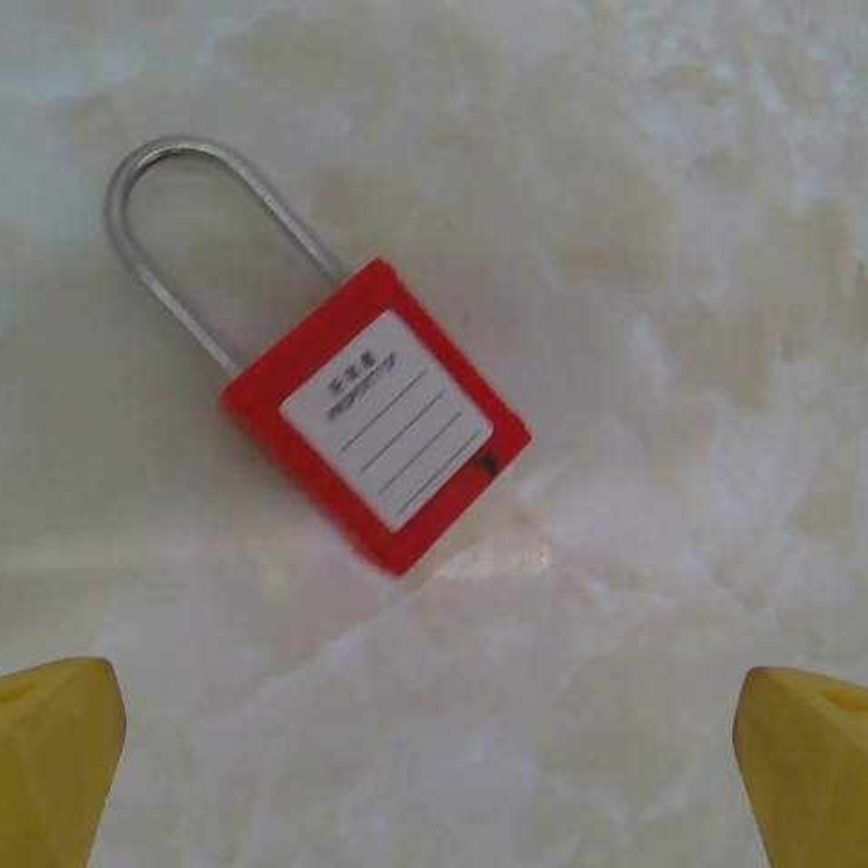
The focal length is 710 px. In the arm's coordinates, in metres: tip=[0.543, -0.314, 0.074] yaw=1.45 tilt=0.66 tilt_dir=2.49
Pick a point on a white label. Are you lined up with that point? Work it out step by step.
White label: at (382, 411)
Spot straight below the gripper: (333, 637)
Error right in the picture ~ 0.003 m
Error up in the picture ~ 0.043 m
Picture right, in the arm's axes = (cos(yaw), sin(yaw)) = (cos(1.45), sin(1.45)) = (0.121, 0.993)
Picture up, in the arm's axes = (-sin(yaw), cos(yaw)) = (-0.993, 0.121)
Move = error right * picture right + error up * picture up = 0.003 * (0.121, 0.993) + 0.043 * (-0.993, 0.121) = (-0.042, 0.008) m
New position = tip + move = (0.543, -0.314) + (-0.042, 0.008) = (0.501, -0.306) m
Length of the move = sqrt((-0.042)**2 + 0.008**2) = 0.043 m
Lined up (within 0.02 m)? 0.043 >= 0.02, so no
